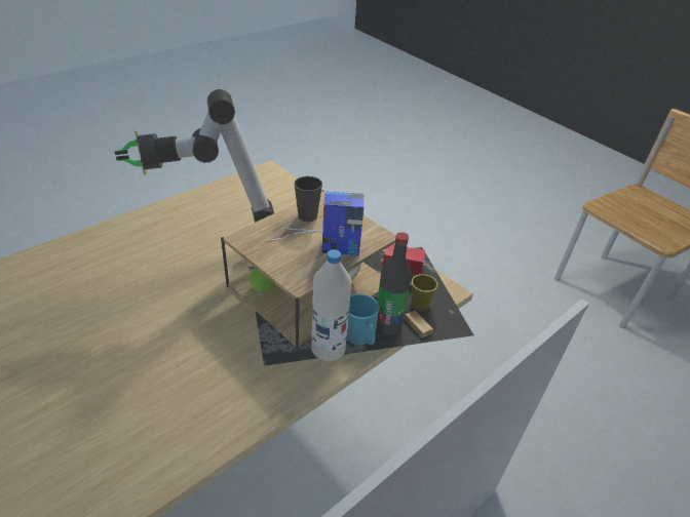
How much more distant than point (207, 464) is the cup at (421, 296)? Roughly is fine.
around 0.4 meters
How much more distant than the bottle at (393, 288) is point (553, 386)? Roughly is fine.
around 0.9 meters
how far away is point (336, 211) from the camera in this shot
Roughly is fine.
around 1.3 meters
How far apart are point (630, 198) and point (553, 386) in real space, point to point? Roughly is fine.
around 1.0 meters
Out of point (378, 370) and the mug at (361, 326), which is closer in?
the mug at (361, 326)
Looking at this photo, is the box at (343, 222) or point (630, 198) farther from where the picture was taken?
point (630, 198)
